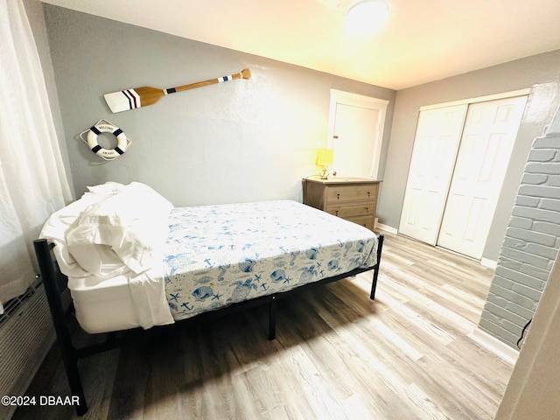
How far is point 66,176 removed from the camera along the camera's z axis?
5.56ft

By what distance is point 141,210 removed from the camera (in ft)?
4.49

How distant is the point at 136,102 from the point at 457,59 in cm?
342

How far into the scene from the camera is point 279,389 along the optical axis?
1185 mm

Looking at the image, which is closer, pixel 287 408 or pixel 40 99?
pixel 287 408

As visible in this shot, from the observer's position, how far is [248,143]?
8.76ft

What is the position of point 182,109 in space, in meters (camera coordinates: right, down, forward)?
(-1.04, -1.06, 2.28)

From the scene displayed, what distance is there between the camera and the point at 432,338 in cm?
157

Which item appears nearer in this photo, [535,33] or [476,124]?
[535,33]

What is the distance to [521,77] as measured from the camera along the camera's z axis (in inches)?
90.4

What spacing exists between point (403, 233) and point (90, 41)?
15.0 feet

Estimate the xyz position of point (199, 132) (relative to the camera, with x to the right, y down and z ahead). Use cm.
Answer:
(-90, -86, 238)

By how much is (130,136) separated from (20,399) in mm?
1981

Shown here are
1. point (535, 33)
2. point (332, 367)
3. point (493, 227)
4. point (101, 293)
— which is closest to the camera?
point (101, 293)

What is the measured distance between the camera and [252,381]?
1.23 m

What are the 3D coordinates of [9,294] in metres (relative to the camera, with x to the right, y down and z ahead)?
(-1.31, 0.41, 1.04)

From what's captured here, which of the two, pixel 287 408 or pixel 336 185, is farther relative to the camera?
pixel 336 185

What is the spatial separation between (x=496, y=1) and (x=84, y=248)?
9.70ft

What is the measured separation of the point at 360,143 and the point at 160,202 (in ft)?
9.99

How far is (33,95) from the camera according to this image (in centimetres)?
138

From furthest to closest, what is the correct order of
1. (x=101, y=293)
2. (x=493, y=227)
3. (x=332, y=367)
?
(x=493, y=227) → (x=332, y=367) → (x=101, y=293)

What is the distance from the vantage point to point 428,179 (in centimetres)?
325

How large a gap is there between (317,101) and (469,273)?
2.85 meters
